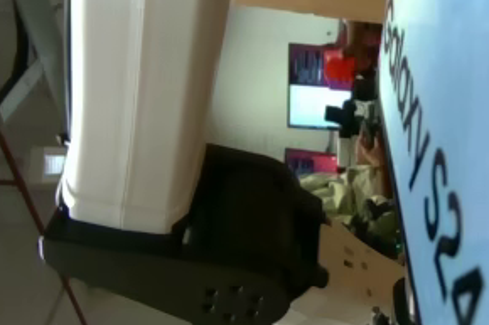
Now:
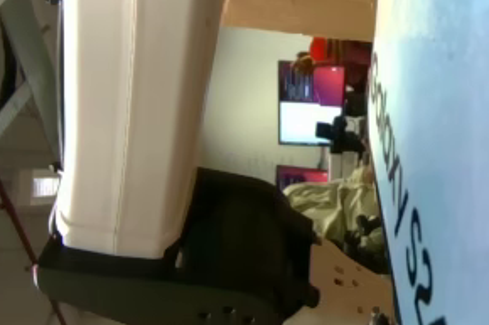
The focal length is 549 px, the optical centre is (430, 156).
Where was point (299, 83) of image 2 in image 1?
[310, 67]
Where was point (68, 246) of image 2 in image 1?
[74, 219]
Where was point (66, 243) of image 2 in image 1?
[72, 215]
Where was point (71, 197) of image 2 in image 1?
[77, 168]
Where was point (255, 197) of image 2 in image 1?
[265, 175]
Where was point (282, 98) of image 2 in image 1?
[292, 81]
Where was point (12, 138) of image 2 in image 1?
[24, 116]
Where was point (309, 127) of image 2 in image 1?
[318, 110]
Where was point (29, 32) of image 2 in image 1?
[41, 11]
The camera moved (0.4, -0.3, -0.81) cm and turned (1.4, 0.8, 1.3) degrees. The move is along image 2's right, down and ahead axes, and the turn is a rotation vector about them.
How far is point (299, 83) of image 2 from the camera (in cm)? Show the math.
Same point in image 1: (310, 67)
Lens distortion: small
Corrected for the turn = (310, 67) rotated by (-1.4, -0.8, -1.3) degrees = (301, 83)
Parallax in x = 301 − 299 = 2 px, too small to triangulate
Depth ≈ 301.3 cm
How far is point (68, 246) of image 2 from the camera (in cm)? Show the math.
Same point in image 1: (74, 219)
Lens distortion: small
Corrected for the turn = (74, 219) rotated by (-1.4, -0.8, -1.3) degrees = (64, 242)
Parallax in x = 64 − 68 = -4 px, too small to triangulate
Depth ≈ 26.7 cm
